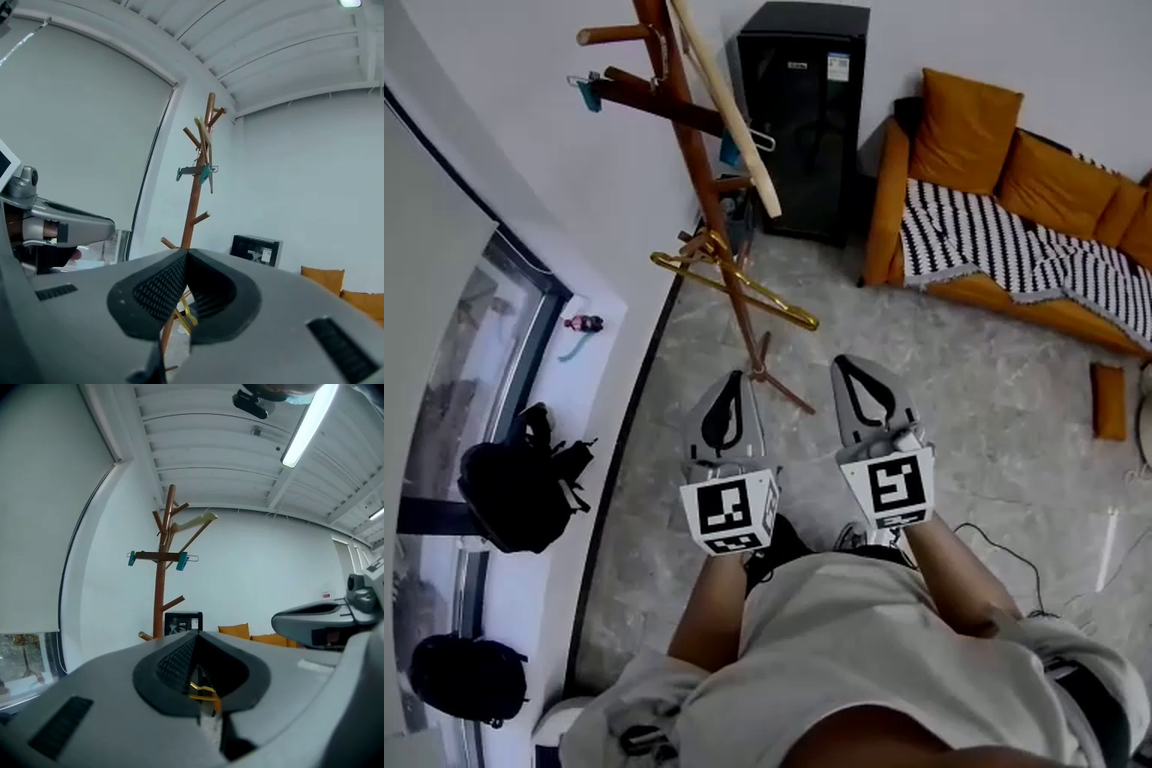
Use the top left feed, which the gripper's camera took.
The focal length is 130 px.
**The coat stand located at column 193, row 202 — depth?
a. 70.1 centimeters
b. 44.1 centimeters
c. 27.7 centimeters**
b

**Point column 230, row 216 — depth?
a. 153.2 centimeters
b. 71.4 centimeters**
a

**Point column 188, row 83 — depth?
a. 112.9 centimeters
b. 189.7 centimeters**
a

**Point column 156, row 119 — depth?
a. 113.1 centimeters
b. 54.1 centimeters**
a

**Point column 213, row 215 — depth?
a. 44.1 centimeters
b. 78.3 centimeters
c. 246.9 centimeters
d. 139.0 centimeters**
d

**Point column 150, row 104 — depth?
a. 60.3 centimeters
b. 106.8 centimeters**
b

